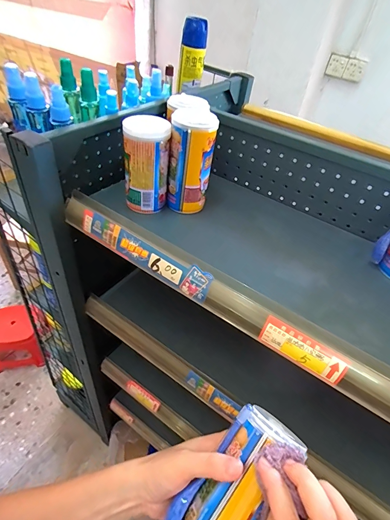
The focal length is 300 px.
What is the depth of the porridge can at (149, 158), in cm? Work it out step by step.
Edge pixels: (146, 114), (146, 214)
Actual span ≈ 15.0 cm
Span in the image = 214 - 114 = 100 px
Distance from the camera = focal length · actual span / span in the image = 300 · 15.0 / 100 = 45.0 cm
